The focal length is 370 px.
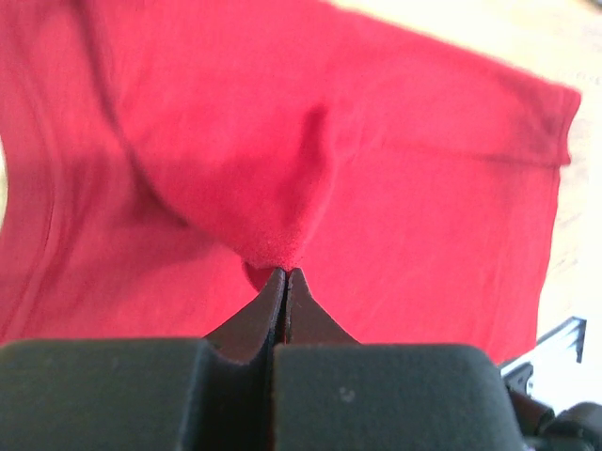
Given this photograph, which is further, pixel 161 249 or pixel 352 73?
pixel 352 73

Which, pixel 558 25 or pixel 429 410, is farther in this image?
pixel 558 25

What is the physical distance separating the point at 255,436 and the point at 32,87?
20.0 centimetres

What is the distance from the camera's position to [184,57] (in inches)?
8.56

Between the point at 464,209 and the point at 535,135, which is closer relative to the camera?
the point at 464,209

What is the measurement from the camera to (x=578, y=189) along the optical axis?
60.1 centimetres

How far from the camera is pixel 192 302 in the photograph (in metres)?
0.240

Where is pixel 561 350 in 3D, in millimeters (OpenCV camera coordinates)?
(469, 220, 663)

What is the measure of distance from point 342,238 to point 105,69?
0.663 feet

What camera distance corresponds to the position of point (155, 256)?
22.4 centimetres

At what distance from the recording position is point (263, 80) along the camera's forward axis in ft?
0.817

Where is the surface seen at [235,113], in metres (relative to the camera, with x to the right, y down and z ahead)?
(-0.044, -0.076, 0.239)

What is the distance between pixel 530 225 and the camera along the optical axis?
0.514m

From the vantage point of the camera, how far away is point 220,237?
23.1 centimetres

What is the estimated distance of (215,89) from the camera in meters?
0.231

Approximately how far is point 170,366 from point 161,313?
21.7 centimetres

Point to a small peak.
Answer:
(274,246)
